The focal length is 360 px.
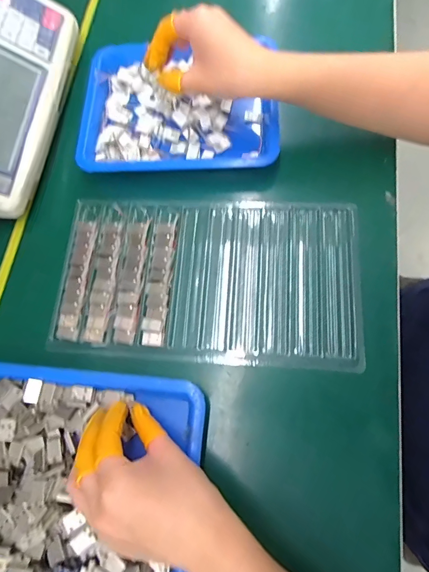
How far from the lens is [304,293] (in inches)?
13.47

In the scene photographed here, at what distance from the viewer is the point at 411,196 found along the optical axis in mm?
1130

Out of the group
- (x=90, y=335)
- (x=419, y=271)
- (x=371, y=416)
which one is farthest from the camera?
(x=419, y=271)

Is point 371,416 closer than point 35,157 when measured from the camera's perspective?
Yes

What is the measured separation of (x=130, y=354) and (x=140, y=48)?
362 millimetres

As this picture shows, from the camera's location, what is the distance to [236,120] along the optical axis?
40.2cm

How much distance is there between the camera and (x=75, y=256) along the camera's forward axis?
366 mm

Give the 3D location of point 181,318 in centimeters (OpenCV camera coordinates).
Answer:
(-3.2, 3.0, 33.8)

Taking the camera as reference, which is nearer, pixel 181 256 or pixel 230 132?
pixel 181 256

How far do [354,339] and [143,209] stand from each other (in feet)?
0.805

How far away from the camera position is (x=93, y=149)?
0.404 metres

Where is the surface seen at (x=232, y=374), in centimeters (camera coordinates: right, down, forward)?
(1.7, 8.1, 32.7)

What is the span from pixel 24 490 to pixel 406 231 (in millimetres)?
1162

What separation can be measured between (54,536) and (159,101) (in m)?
0.432

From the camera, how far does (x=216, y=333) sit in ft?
1.098

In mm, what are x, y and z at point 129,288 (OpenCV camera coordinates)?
(-83, 2, 349)

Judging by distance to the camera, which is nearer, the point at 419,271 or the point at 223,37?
the point at 223,37

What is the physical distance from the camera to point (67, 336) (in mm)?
341

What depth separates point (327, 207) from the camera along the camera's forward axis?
35.9cm

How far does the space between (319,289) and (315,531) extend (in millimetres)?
203

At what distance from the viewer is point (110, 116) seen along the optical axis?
0.417 meters

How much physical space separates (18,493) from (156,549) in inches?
5.46

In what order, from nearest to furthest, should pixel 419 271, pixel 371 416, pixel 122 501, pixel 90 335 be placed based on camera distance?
pixel 122 501 → pixel 371 416 → pixel 90 335 → pixel 419 271
